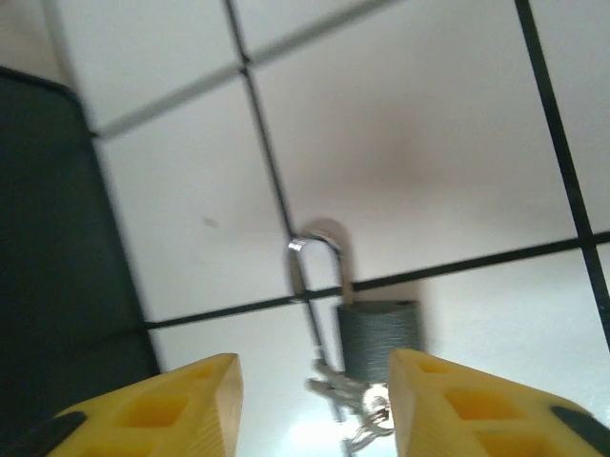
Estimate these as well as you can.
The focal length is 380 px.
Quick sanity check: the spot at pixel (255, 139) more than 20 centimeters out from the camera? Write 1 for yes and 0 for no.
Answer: 0
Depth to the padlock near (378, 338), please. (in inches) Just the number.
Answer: 5.3
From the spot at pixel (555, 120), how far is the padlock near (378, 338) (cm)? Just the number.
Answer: 9.2
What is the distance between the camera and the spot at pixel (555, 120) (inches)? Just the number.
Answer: 4.7
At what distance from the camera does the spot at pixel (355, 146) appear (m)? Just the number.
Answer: 0.143
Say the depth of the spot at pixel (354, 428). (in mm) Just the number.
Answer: 154
